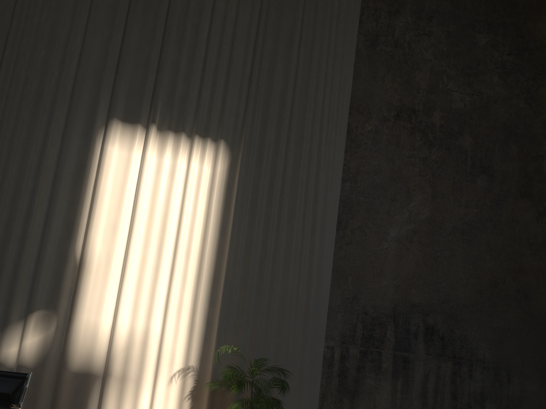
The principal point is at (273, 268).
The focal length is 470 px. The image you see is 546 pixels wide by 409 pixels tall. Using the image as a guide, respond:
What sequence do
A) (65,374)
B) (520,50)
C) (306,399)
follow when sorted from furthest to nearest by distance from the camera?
1. (520,50)
2. (306,399)
3. (65,374)

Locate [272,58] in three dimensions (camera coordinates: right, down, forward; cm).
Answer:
(-1, -332, 741)

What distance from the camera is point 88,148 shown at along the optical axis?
21.9ft

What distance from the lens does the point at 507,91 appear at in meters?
8.30

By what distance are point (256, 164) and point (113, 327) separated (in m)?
3.16

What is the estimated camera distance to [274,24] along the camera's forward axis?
749 cm

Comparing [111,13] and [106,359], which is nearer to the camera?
[106,359]

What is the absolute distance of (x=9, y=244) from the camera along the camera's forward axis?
20.8 ft

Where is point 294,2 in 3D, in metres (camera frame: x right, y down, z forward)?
(0.34, -4.31, 7.60)

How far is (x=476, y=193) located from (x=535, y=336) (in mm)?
2560

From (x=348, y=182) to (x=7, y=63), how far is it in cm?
528

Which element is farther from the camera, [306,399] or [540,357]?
[540,357]

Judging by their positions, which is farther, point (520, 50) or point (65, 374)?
point (520, 50)

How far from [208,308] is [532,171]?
608 cm

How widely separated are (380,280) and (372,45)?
158 inches

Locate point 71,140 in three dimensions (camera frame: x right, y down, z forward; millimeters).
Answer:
(-2866, -1812, 6655)

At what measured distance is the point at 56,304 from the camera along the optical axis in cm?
633

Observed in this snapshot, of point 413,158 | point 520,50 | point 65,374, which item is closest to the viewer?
point 65,374

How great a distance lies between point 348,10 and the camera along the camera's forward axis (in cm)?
776

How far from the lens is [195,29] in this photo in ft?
23.7

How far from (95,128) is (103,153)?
40 centimetres

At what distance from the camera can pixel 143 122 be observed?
6912 mm

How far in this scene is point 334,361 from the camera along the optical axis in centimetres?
711
